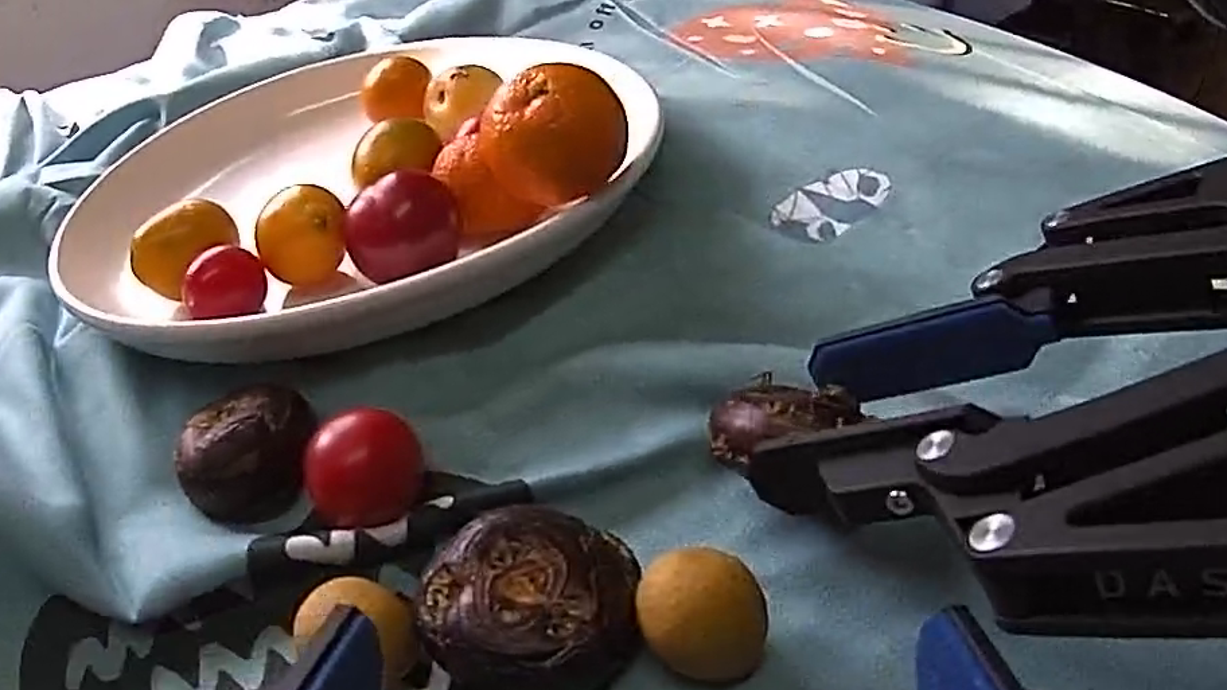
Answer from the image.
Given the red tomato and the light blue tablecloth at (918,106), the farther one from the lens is the light blue tablecloth.
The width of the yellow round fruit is 2.6 cm.
